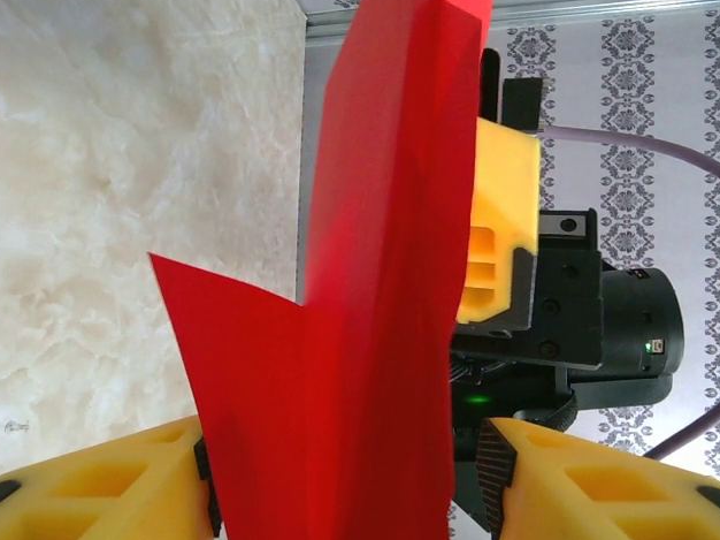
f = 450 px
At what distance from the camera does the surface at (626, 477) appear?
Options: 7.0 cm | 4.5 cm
7.0 cm
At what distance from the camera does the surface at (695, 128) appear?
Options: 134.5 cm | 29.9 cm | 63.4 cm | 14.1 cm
63.4 cm
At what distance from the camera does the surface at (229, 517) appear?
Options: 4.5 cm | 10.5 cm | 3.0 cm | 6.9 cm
6.9 cm
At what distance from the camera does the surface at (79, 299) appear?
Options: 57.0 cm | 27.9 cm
27.9 cm
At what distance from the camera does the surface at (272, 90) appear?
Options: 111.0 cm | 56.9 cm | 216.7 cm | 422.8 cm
56.9 cm
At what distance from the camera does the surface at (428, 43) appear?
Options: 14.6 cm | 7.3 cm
7.3 cm
